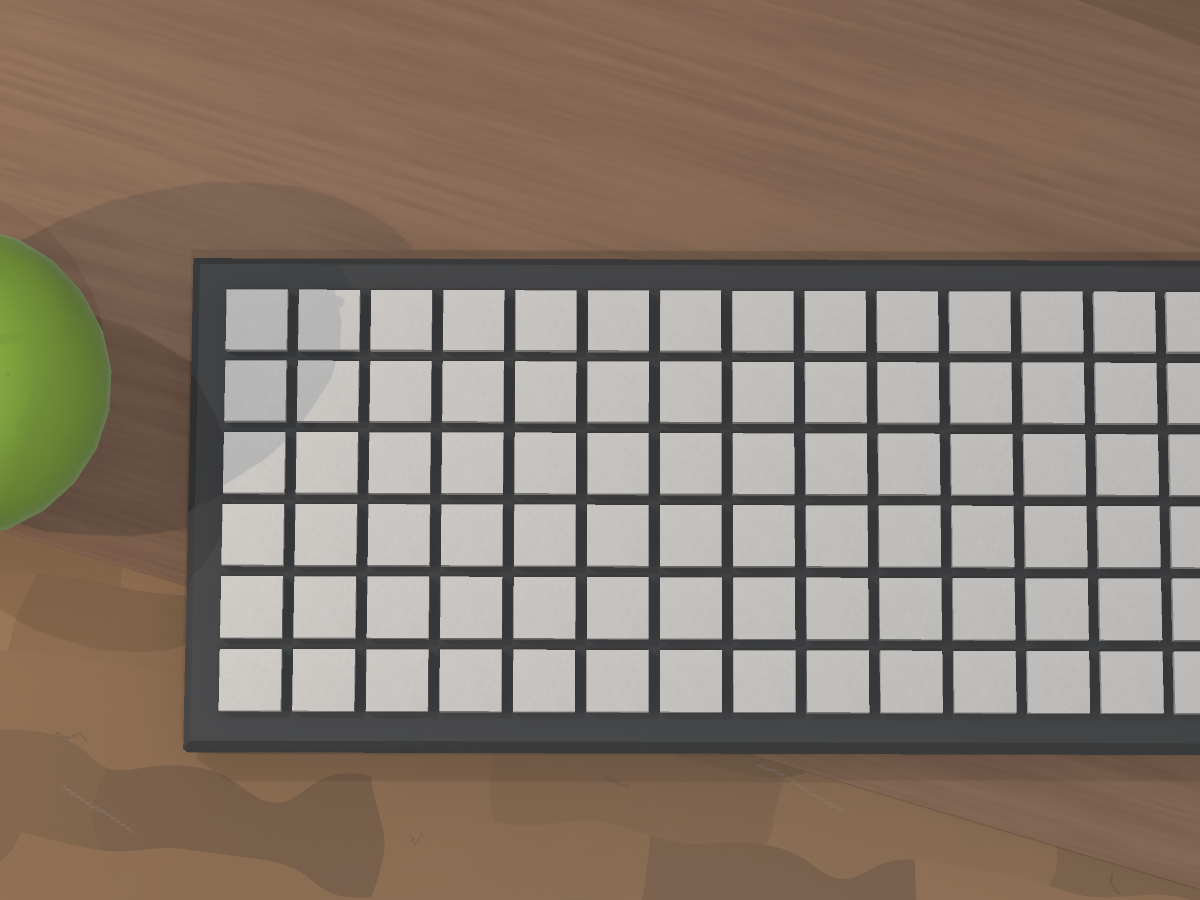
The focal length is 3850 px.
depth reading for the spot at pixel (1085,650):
100 cm
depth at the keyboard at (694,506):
100 cm
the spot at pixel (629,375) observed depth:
101 cm
